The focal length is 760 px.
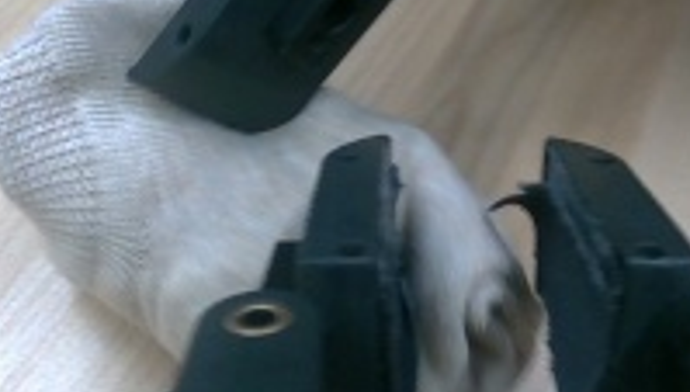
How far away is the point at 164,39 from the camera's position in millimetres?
100

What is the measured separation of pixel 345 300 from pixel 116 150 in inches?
1.89

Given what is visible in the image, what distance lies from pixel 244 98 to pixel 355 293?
0.147ft

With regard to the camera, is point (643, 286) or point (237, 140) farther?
point (237, 140)

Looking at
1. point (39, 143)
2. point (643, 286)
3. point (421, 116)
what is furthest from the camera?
point (421, 116)

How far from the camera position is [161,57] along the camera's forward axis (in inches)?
3.93

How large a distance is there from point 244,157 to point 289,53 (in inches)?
0.61

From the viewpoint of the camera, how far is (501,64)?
169 millimetres

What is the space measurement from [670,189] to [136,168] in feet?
0.346

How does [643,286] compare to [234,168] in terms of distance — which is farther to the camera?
[234,168]

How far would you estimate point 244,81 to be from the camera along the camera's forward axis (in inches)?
4.03

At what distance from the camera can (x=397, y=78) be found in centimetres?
16.6

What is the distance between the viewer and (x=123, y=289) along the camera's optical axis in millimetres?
107

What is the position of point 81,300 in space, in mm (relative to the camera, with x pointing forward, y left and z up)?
(134, 45, -18)

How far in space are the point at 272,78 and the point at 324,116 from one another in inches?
0.43

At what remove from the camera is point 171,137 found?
0.339ft

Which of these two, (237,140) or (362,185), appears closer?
(362,185)

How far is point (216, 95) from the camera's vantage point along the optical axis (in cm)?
10.3

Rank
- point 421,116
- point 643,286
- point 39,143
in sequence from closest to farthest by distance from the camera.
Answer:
point 643,286 → point 39,143 → point 421,116

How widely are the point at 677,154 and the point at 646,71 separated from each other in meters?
0.024

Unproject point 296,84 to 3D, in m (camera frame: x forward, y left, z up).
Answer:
(0.106, 0.006, 0.015)

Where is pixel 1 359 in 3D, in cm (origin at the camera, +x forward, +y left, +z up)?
(12.7, 5.6, -2.7)

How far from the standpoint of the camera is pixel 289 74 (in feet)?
0.341
